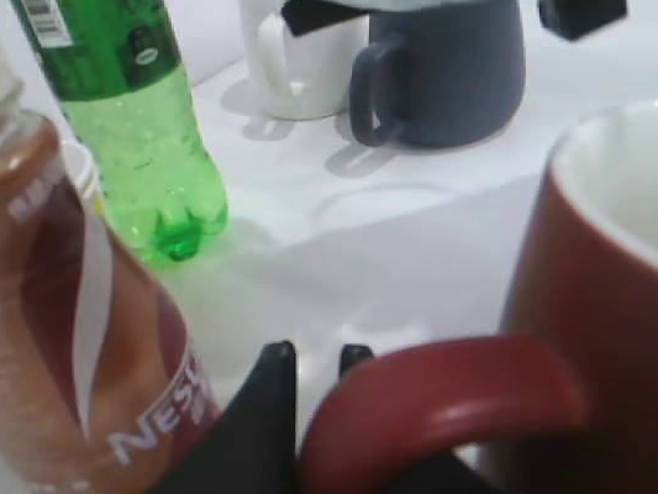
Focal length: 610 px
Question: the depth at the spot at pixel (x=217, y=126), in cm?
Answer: 43 cm

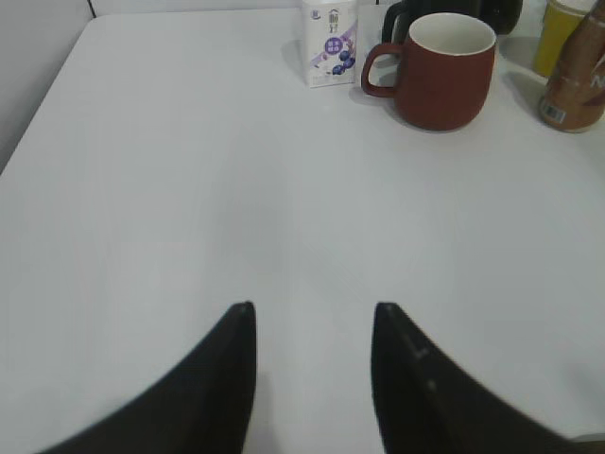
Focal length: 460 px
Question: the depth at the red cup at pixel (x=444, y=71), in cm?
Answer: 41 cm

